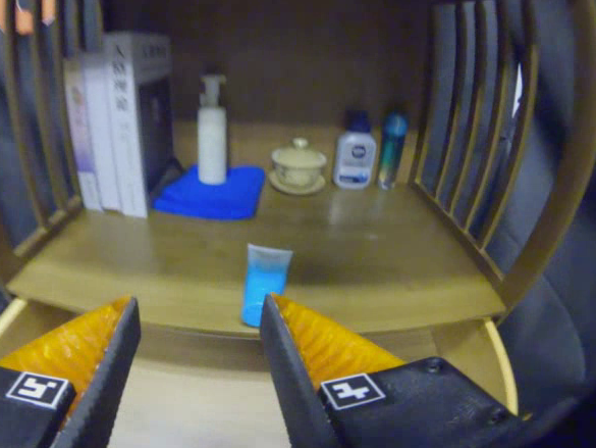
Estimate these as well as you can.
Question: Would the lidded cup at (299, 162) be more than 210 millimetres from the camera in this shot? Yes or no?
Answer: Yes.

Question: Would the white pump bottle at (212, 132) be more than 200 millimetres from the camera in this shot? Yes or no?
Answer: Yes.

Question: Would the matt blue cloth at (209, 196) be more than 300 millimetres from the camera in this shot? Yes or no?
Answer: Yes.

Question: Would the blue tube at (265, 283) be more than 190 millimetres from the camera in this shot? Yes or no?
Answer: Yes.

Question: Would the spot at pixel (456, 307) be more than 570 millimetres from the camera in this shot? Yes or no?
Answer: No.

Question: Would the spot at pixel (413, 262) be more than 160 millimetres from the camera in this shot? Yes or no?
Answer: Yes.

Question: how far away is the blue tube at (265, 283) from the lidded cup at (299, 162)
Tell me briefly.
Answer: The distance is about 237 millimetres.

